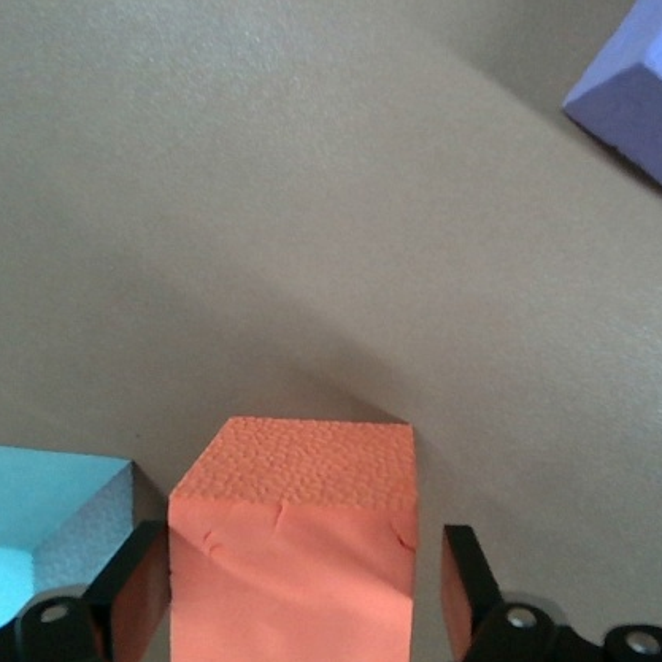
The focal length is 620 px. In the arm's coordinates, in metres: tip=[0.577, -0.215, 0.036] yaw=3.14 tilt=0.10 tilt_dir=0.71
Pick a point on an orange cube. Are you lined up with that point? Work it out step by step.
Orange cube: pixel (294, 489)
Spot straight below the gripper: (306, 568)
Offset right in the image ≈ -0.001 m
Offset up in the image ≈ 0.026 m
Image right, in the arm's axes = (cos(yaw), sin(yaw)) = (cos(3.14), sin(3.14)) = (-1.000, 0.002)
Image up, in the arm's axes = (-sin(yaw), cos(yaw)) = (-0.002, -1.000)
Move = offset right * image right + offset up * image up = -0.001 * (-1.000, 0.002) + 0.026 * (-0.002, -1.000) = (0.001, -0.026) m
Goal = tip + move = (0.577, -0.215) + (0.001, -0.026) = (0.578, -0.241) m
Distance to move = sqrt(0.001^2 + (-0.026)^2) = 0.026 m
Lined up (within 0.02 m)? 0.026 >= 0.02, so no
